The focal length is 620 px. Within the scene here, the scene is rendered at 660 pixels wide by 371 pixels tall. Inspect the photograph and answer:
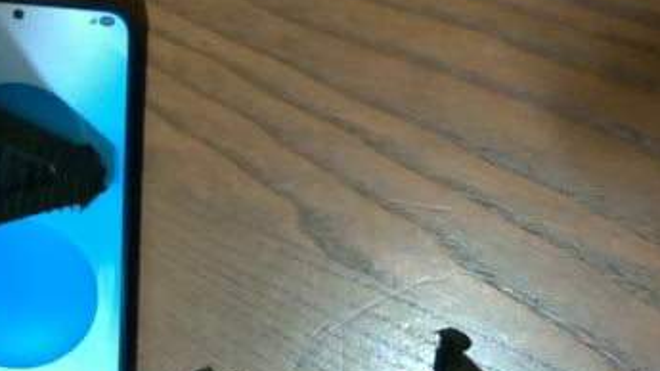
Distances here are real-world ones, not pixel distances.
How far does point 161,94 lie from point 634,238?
150mm

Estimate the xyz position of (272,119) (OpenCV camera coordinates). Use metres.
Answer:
(-0.018, -0.020, 0.190)

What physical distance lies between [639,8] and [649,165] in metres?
0.035

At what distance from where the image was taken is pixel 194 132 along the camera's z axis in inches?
8.12

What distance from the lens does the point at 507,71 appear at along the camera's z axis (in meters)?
0.156

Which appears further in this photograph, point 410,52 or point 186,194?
point 186,194

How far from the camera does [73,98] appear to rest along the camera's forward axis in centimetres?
20.6

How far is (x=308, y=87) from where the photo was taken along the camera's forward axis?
0.183 metres

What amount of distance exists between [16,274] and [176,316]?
2.27 inches

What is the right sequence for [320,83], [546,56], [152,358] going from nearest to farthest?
1. [546,56]
2. [320,83]
3. [152,358]

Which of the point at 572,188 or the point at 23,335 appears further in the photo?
the point at 23,335

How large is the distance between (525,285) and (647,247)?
30 mm

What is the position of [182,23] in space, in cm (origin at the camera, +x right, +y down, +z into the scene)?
(-4.9, -5.3, 20.3)

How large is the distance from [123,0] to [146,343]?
0.124 m

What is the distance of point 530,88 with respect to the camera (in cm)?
15.4

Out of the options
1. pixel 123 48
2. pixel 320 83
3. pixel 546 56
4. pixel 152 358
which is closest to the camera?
pixel 546 56

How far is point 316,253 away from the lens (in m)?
0.189

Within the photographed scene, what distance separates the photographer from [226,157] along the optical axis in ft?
0.658

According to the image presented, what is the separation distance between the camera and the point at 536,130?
0.507ft

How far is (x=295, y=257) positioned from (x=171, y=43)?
83 mm

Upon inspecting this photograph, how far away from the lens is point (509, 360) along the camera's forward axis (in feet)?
0.538

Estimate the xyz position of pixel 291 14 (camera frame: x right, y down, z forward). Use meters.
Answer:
(-0.011, -0.051, 0.183)

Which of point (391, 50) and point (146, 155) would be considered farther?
point (146, 155)
